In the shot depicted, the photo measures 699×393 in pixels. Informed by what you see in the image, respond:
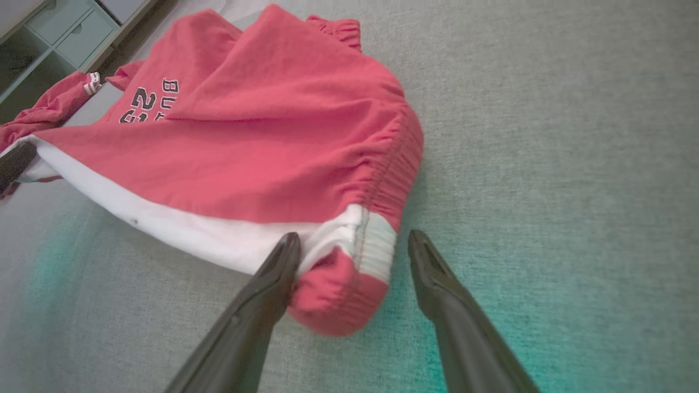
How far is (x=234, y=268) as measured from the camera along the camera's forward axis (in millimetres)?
123

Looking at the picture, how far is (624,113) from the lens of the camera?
0.352 ft

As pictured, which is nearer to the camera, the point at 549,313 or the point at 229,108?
the point at 549,313

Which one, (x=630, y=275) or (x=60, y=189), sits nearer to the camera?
(x=630, y=275)

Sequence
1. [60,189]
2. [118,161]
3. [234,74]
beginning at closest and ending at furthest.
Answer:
[234,74], [118,161], [60,189]

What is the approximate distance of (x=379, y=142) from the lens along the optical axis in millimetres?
105

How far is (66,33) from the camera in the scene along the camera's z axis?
1.46 meters

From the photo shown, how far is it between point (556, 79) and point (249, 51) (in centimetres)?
15.2

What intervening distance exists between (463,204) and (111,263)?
235 mm

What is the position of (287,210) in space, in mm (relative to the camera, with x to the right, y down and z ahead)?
(-28, -4, 120)

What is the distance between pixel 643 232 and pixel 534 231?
0.113 ft

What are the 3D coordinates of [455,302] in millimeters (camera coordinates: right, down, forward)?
(30, 23, 75)

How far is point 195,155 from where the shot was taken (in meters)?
0.15

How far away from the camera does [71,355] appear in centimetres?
17.6

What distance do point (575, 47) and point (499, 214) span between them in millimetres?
100

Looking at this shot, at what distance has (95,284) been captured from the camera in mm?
187

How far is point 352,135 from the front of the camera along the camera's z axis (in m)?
0.12

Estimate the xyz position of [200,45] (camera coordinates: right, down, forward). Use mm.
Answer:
(-103, -120, 182)

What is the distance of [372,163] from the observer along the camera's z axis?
0.345 feet

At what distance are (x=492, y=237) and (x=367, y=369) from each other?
0.239 ft

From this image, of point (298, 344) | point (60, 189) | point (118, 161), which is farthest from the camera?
point (60, 189)

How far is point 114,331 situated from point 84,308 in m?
0.04

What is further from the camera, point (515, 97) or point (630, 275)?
point (515, 97)
